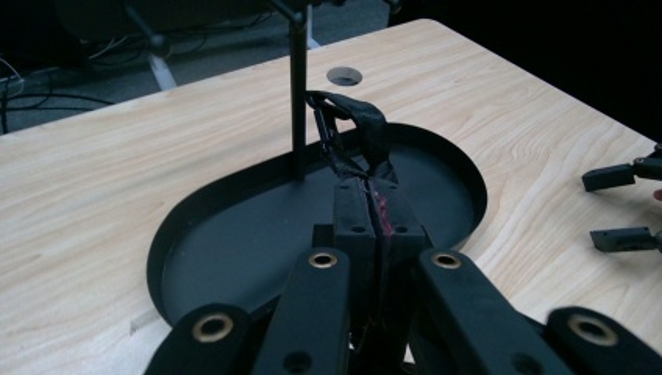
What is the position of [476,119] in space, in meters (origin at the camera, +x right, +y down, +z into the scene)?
(0.181, -0.085, 0.421)

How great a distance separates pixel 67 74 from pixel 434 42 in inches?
65.21

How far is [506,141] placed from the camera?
15.65 inches

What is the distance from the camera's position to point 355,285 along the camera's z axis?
0.080m

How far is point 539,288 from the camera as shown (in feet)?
0.914

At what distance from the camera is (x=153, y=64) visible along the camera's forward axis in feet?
4.890

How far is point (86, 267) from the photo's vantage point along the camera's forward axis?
26.9cm

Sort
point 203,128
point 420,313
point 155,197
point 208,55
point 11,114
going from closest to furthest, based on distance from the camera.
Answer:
point 420,313, point 155,197, point 203,128, point 11,114, point 208,55

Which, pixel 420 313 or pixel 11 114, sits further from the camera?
pixel 11 114

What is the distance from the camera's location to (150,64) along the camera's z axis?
1.567 meters

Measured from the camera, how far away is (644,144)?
0.408m

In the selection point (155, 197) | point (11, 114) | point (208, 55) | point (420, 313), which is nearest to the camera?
point (420, 313)

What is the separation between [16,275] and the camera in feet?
0.856

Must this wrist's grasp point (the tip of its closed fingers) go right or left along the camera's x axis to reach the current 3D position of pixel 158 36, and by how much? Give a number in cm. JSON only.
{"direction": "left", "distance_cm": 7.7}

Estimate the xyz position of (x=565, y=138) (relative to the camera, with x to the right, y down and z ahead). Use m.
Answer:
(0.285, -0.060, 0.408)

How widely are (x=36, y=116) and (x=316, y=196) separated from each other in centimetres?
152.1

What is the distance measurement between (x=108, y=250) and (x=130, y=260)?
0.022 m

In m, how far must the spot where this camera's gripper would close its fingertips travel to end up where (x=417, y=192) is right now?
0.234

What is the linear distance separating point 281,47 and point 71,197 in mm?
1641

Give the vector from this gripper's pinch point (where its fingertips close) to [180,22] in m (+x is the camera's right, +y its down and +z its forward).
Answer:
(-0.085, -0.090, 0.054)

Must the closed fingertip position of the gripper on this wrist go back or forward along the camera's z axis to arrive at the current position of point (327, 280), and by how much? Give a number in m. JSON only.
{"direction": "back", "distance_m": 0.049}

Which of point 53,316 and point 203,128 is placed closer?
point 53,316

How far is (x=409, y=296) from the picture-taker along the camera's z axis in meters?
0.078

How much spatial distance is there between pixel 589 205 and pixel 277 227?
1.026 feet

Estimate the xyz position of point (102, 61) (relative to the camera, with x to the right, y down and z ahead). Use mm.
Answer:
(-1071, -590, 1571)

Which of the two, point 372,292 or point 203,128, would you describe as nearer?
point 372,292

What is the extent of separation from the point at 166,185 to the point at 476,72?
1.443 feet
